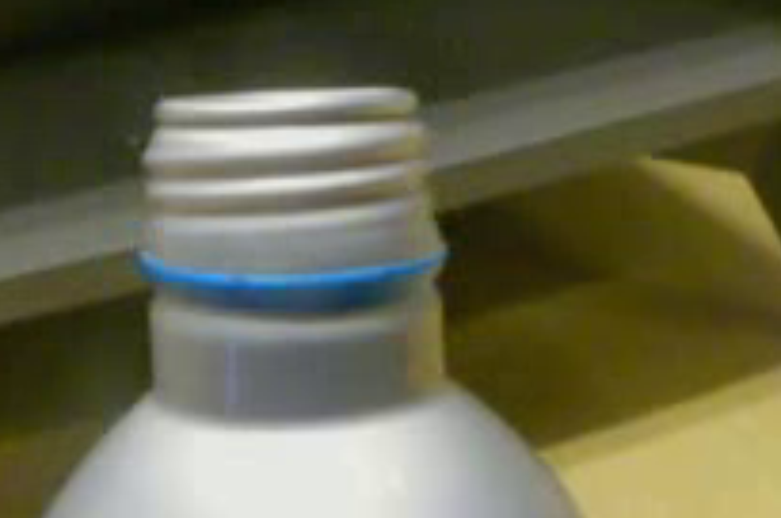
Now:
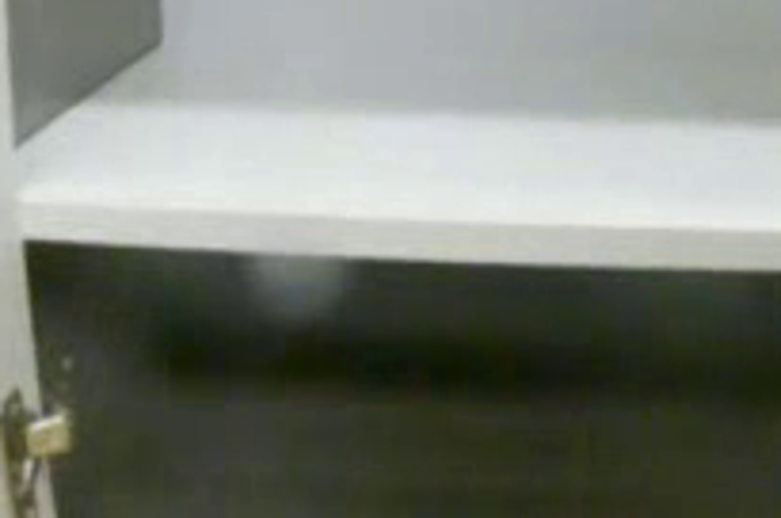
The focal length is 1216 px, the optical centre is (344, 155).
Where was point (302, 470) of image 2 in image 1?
out of view
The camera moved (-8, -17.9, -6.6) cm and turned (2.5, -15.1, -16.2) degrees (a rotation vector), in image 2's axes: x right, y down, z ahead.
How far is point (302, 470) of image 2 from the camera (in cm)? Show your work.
Same point in image 1: out of view, so can't triangulate
Estimated depth ≈ 52.5 cm
